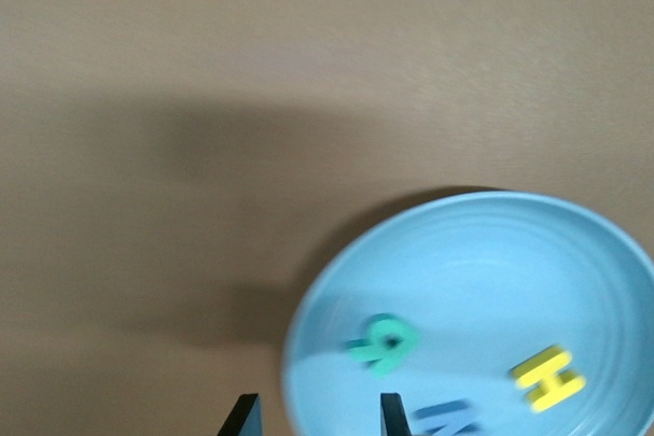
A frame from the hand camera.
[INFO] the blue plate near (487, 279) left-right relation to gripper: right
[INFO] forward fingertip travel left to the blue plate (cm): 5.8
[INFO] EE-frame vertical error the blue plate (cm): 4.3 up
